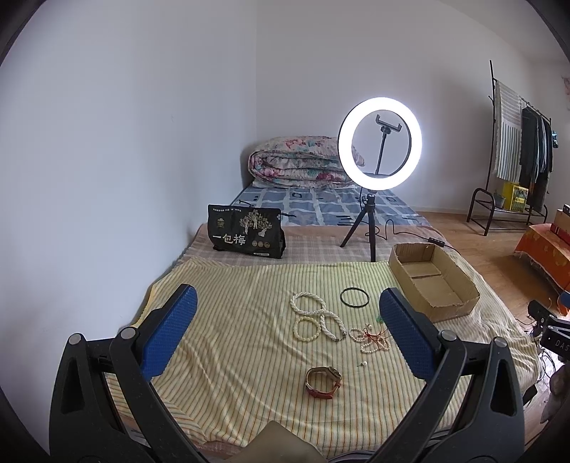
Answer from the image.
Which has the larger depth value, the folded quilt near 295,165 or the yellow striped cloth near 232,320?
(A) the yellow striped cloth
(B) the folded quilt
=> B
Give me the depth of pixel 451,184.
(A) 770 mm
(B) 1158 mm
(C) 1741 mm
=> C
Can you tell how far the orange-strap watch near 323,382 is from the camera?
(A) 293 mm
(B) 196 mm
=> A
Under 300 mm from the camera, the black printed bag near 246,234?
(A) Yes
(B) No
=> B
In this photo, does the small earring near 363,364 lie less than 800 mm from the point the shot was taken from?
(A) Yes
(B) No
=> A
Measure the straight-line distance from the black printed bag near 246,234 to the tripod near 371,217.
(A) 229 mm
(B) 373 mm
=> B
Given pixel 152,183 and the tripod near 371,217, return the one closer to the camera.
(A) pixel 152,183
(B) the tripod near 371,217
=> A
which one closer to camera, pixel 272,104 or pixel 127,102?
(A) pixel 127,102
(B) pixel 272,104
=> A
